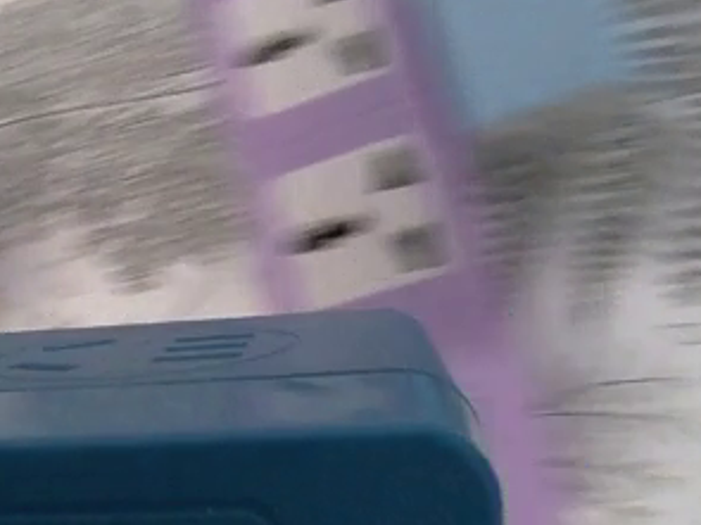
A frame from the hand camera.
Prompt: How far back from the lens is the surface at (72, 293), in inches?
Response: The depth is 11.1 inches.

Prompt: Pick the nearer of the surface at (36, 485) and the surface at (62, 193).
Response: Pretty sure it's the surface at (36, 485).

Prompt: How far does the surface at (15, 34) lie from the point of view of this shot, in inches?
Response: Approximately 12.1 inches.

